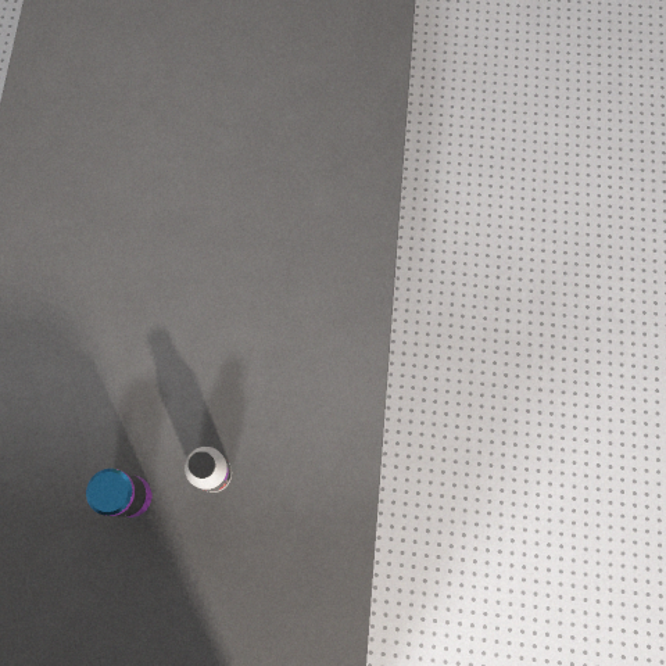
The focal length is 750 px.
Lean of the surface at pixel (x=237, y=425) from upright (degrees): 90
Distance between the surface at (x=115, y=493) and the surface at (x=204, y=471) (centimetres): 10
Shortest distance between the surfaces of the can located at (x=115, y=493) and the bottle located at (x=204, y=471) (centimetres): 6
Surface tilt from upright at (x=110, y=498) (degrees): 90
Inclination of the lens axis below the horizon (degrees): 75
